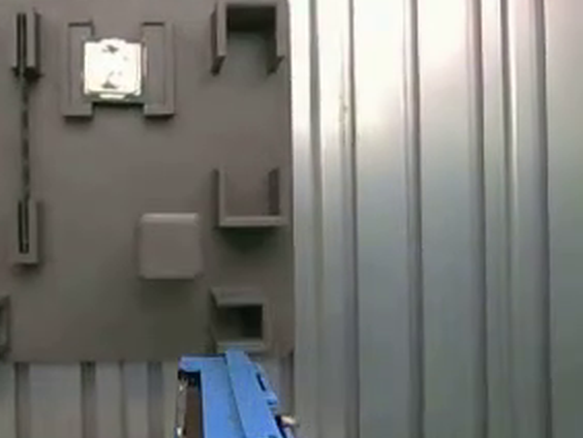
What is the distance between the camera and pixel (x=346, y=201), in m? 0.507 m
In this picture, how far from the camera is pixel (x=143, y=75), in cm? 46.9 cm
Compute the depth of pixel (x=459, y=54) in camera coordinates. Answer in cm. 51.9 cm
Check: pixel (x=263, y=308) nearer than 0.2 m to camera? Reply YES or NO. NO
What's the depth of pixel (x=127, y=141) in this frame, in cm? 47.5 cm
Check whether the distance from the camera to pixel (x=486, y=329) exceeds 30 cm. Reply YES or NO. YES
